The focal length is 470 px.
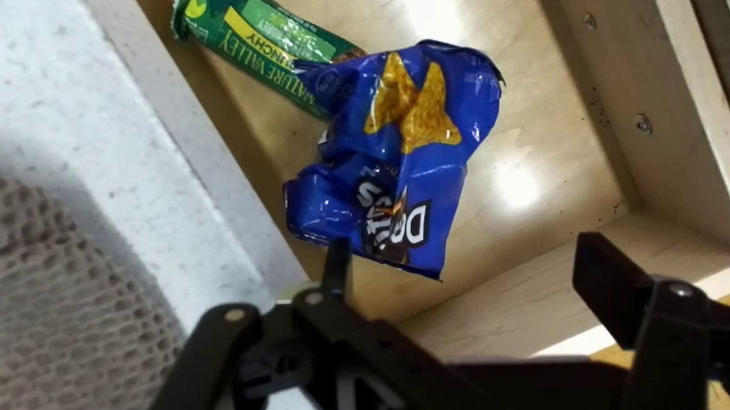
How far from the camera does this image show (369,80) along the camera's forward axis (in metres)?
0.20

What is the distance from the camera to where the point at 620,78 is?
0.24 m

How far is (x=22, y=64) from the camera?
0.469 feet

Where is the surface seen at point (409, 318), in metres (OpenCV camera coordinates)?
(0.029, 0.075, 0.308)

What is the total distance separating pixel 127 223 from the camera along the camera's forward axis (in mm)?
154

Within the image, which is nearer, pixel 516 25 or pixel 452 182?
pixel 452 182

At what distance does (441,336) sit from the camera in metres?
0.27

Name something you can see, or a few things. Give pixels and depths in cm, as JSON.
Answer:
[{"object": "green Nature Valley bar", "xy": [251, 37], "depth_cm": 26.9}, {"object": "bag", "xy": [411, 152], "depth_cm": 20.2}]

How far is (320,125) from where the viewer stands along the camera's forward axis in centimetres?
29.2

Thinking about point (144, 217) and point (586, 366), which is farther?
point (144, 217)

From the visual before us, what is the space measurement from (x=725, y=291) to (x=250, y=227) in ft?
0.68

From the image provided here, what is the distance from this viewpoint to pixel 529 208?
11.34 inches

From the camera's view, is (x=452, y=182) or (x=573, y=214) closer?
(x=452, y=182)

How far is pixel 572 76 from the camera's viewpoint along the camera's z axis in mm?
273

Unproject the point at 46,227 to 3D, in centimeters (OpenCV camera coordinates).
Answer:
(-8.5, 0.6, 12.8)

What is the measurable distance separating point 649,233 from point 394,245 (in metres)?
0.15

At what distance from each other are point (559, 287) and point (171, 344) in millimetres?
195

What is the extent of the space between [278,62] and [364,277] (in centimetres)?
14.3
